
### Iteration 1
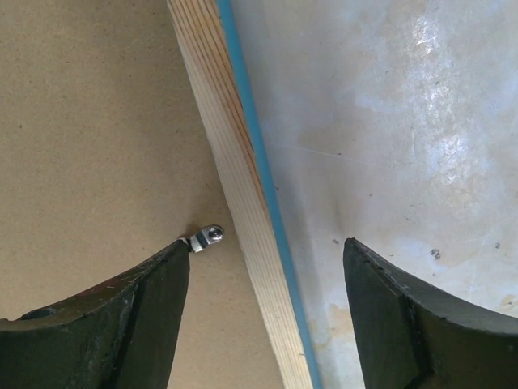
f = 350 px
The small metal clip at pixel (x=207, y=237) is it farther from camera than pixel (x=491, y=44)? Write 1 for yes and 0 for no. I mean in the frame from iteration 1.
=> 1

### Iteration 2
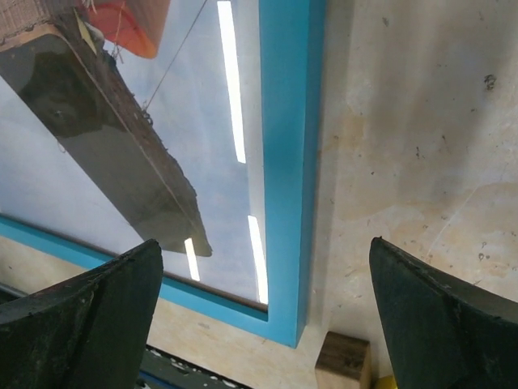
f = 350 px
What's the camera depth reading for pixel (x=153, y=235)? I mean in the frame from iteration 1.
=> About 16.6 cm
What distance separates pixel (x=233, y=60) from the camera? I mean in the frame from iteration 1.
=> About 12.3 cm
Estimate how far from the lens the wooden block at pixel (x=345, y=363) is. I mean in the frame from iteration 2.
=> About 22.0 cm
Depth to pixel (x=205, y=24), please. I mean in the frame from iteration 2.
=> About 15.9 cm
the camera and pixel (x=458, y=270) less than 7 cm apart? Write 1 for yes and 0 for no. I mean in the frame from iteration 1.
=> 0
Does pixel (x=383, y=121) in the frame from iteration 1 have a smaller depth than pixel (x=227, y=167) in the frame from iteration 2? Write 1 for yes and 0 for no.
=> 1
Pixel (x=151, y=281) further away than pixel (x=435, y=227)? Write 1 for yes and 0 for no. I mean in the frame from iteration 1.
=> 0
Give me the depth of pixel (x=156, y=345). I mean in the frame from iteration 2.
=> About 38.1 cm
